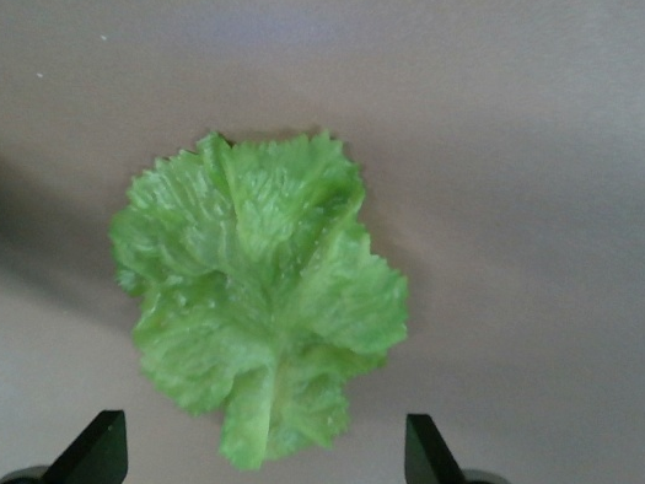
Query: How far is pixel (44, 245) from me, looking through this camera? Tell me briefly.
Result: Roughly 20.0 centimetres.
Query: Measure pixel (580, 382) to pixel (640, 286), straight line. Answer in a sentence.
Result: It comes to 5.1 centimetres.
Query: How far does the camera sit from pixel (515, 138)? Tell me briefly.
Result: Depth: 17.0 centimetres.
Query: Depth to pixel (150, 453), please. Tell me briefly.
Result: 25.2 centimetres or so.
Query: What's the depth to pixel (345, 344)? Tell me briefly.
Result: 18.7 centimetres or so.
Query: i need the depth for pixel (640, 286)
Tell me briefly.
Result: Maybe 19.2 centimetres.
